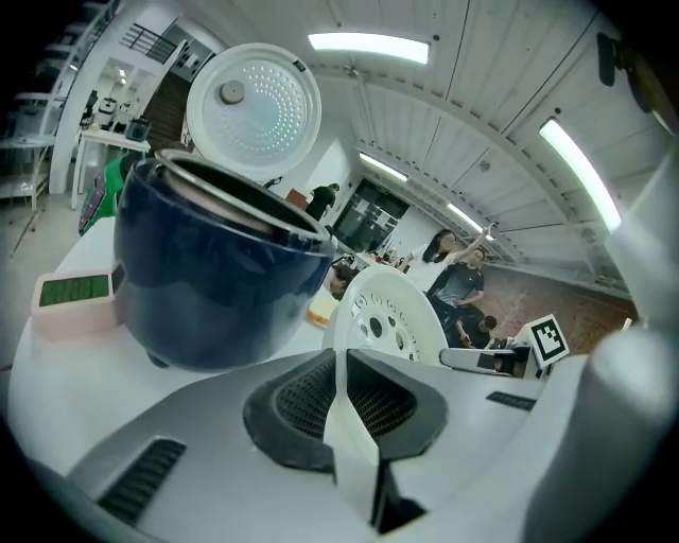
Query: The cooker at (213, 286) is how far from the camera? I need it in centimeters. Return JSON.
Result: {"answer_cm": 9}
Query: Depth reading at the spot at (425, 194)? I need it in centimeters. Return JSON.
Result: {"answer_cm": 362}
Query: How far from the camera would you say the spot at (401, 239) is? I need it in centimeters. Return JSON.
Result: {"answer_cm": 464}
Query: Is the spot at (274, 145) in excess of 40 cm from the lens? Return JSON.
Result: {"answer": false}
Query: Camera distance of the spot at (265, 247)? I need it in centimeters. Return JSON.
Result: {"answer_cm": 10}
Query: From the camera, how far is the spot at (383, 128)? I need it in centimeters. Return JSON.
Result: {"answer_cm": 234}
